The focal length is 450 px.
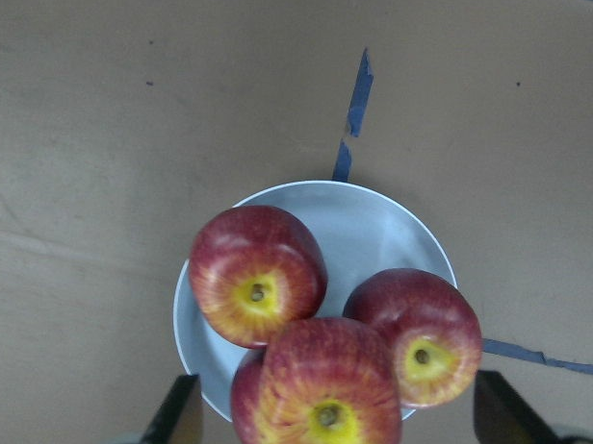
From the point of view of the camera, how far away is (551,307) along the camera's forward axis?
30.9cm

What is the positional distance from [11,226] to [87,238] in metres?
0.049

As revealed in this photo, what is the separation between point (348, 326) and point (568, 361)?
0.214m

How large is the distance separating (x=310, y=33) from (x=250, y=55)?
1.52 inches

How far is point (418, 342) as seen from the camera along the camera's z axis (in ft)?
0.768

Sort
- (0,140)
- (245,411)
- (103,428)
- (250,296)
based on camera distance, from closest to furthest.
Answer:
(250,296) < (245,411) < (0,140) < (103,428)

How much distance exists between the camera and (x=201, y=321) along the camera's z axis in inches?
11.63

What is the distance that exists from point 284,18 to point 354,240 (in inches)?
5.67

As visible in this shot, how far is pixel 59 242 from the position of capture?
0.295m

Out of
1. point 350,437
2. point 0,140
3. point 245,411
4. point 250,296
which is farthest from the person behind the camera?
point 0,140

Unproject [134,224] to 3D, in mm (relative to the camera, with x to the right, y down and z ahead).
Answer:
(-106, 2, 293)

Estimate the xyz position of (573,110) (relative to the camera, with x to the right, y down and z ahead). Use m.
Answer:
(0.176, -0.072, 0.282)

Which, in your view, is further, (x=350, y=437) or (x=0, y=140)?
(x=0, y=140)

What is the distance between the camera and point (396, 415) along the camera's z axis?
0.192 meters

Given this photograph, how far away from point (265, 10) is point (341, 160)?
0.333ft

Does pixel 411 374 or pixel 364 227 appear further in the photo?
pixel 364 227

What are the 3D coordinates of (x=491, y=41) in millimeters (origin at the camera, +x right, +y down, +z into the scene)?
(120, -111, 273)

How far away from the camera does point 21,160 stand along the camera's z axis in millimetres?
284

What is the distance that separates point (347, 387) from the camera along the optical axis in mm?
185

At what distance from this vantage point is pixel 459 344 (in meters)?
0.234

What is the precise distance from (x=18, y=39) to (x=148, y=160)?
10.3 centimetres

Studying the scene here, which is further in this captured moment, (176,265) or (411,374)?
(176,265)

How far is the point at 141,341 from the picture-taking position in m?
0.310
